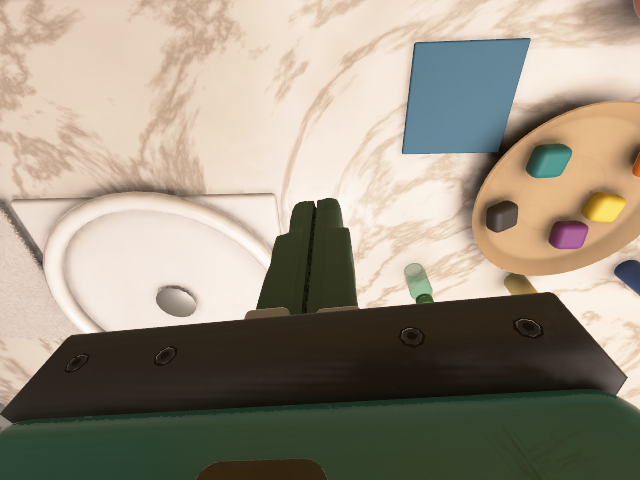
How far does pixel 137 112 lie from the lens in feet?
1.127

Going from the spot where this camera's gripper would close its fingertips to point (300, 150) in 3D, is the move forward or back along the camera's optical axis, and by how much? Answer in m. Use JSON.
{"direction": "forward", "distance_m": 0.208}

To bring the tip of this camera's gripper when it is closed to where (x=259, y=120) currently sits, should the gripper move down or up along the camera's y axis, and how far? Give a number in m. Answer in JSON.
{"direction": "up", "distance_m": 0.123}

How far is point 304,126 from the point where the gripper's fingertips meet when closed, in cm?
22.7

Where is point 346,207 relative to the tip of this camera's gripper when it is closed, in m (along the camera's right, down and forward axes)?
(0.035, -0.031, 0.247)

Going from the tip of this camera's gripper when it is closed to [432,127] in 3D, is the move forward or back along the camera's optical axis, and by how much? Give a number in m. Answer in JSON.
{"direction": "forward", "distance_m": 0.185}

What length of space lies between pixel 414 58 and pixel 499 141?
0.135 metres

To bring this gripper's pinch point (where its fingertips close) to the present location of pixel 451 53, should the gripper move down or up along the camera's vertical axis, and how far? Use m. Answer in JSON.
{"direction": "up", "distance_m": 0.171}

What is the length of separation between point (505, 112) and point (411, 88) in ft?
0.348

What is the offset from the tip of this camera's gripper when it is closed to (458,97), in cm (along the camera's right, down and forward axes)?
(14.6, -13.8, 16.7)

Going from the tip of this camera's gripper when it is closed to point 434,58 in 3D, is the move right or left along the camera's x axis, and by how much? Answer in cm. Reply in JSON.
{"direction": "right", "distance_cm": 11.4}

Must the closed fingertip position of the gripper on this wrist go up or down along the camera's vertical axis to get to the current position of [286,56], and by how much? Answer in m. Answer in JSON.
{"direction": "up", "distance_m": 0.175}

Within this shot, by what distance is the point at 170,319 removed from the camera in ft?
1.697

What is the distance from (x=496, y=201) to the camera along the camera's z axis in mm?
376

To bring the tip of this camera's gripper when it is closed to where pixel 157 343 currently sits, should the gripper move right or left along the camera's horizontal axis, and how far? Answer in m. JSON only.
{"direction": "left", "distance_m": 0.035}

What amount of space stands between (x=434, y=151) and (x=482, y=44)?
0.350ft

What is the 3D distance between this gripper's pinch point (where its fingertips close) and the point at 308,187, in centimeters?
24.1

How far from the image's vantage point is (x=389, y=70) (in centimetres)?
31.3

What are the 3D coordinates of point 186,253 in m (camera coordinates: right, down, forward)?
(-0.192, 0.019, 0.440)

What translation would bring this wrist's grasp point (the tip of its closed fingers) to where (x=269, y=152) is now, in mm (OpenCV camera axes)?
(-60, -93, 211)
